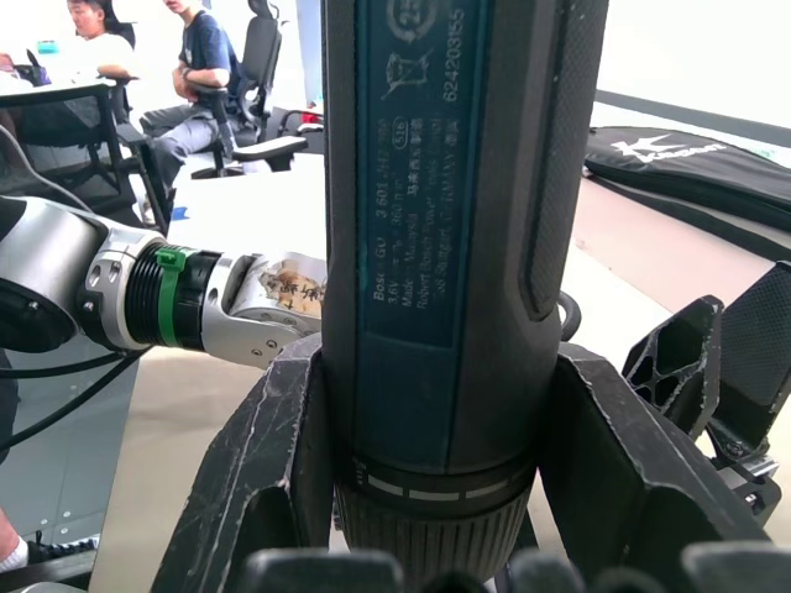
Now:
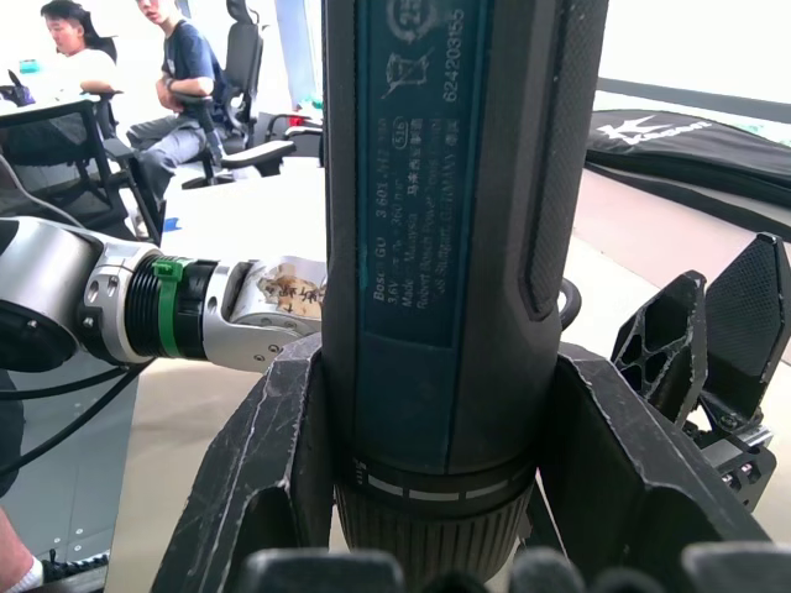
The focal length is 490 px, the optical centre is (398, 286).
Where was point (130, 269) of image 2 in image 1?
[133, 256]
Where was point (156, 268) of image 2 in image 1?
[159, 257]
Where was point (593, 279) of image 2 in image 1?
[602, 296]
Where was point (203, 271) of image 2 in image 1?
[206, 262]
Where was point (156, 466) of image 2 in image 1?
[151, 455]
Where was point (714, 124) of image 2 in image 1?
[729, 147]
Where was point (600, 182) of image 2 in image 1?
[611, 198]
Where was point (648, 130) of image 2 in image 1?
[662, 149]
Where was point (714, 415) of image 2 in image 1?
[720, 443]
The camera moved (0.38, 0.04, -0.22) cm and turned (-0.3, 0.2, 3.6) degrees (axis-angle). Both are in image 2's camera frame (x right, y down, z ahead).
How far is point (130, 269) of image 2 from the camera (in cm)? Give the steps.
Match in image 1: (133, 256)
Lens distortion: small
With the camera's turn undone = (133, 256) rotated by (0.3, -0.2, -3.6) degrees = (129, 270)
Disparity in x = 129 - 130 = -1 px, too small to triangulate
Depth by eye ≈ 24.7 cm
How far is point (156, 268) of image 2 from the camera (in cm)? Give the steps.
Match in image 1: (159, 257)
Lens distortion: small
With the camera's turn undone = (159, 257) rotated by (0.3, -0.2, -3.6) degrees = (155, 270)
Disparity in y = 270 - 268 = 2 px, too small to triangulate
Depth by eye ≈ 24.3 cm
